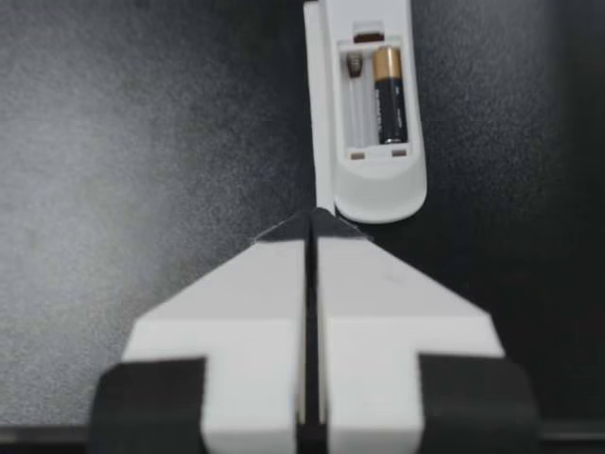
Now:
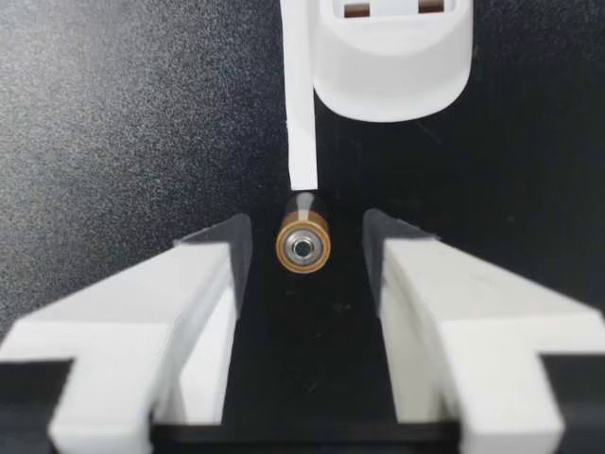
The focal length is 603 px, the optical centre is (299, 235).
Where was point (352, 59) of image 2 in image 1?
[356, 182]
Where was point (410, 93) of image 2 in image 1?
[392, 203]
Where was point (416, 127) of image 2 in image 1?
[398, 228]
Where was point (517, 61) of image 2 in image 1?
[457, 189]
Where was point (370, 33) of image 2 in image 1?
[366, 167]
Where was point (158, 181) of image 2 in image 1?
hidden
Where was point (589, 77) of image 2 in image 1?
[502, 197]
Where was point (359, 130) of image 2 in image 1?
[363, 230]
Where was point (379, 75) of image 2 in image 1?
[372, 191]
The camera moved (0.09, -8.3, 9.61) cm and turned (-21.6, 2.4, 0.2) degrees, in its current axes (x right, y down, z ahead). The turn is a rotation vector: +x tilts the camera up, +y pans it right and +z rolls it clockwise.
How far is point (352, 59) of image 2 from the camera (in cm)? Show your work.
In image 1: (356, 182)
Lens distortion: small
With the camera's turn undone = (356, 182) rotated by (21.6, -2.4, -0.2) degrees = (335, -67)
Shift in y = -67 - 59 = -126 px
Pixels from centre = -67 - 235 = -302 px
Depth = (focal length * move down - pixels from centre * move ahead) / shift = (603 * (-8.3) - (-302) * 9.61) / (-126) = (-5004.9 - (-2902.22)) / (-126) = -2102.68 / (-126) = 16.7 cm
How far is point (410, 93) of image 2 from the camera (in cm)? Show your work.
In image 1: (392, 203)
Lens distortion: small
With the camera's turn undone = (392, 203) rotated by (21.6, -2.4, -0.2) degrees = (373, -41)
Shift in y = -41 - 93 = -134 px
Pixels from centre = -41 - 235 = -276 px
Depth = (focal length * move down - pixels from centre * move ahead) / shift = (603 * (-8.3) - (-276) * 9.61) / (-134) = (-5004.9 - (-2652.36)) / (-134) = -2352.54 / (-134) = 17.6 cm
